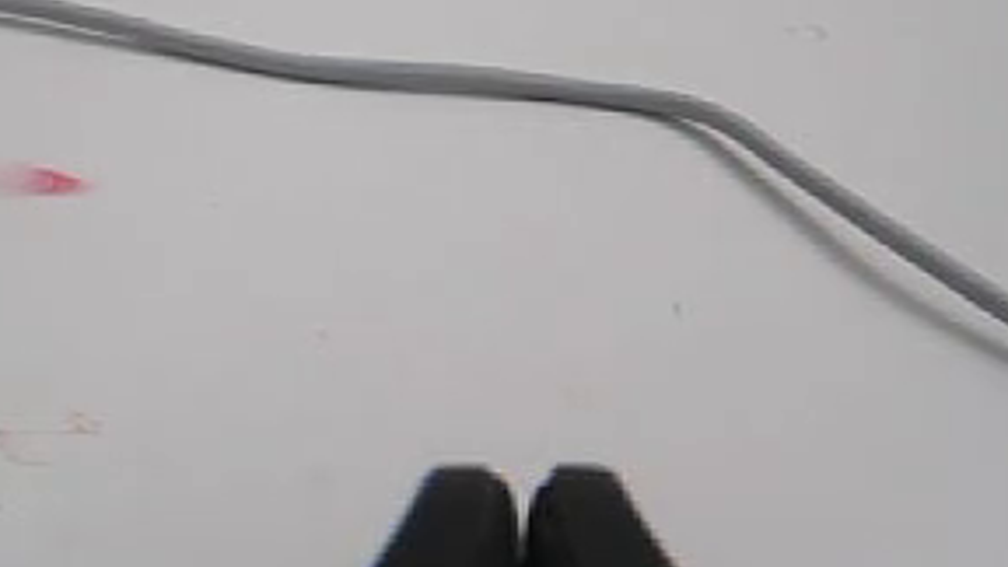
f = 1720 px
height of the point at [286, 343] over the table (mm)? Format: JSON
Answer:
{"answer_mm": 0}
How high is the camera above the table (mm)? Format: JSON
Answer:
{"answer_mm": 269}
